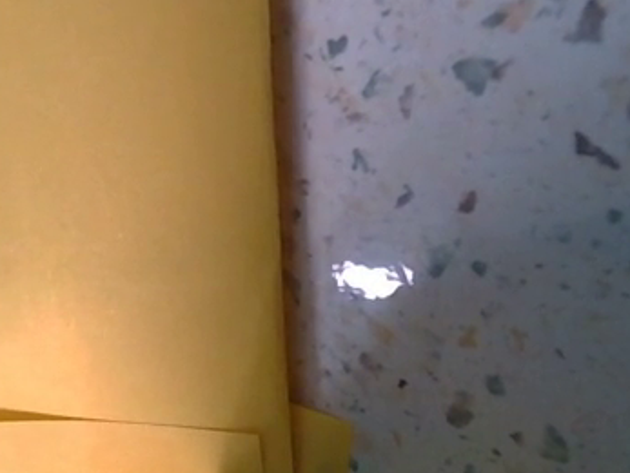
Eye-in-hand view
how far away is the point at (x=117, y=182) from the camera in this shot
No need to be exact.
Maybe 0.08 m.

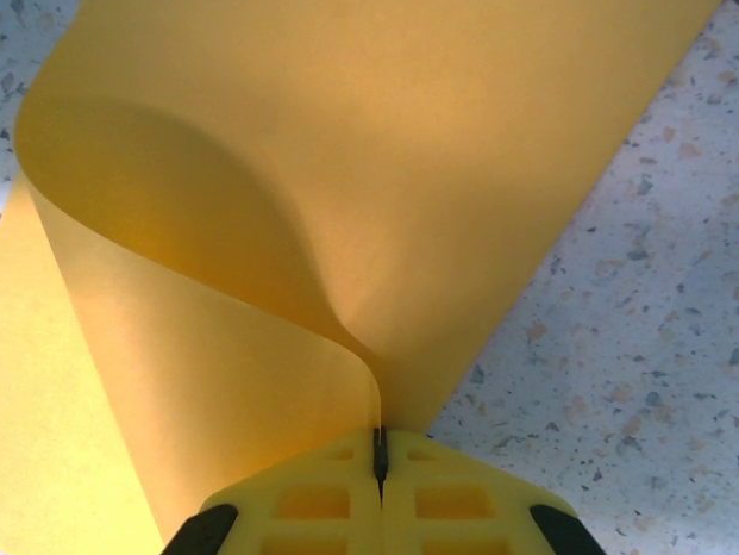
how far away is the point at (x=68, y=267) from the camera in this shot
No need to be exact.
Maybe 0.10 m.

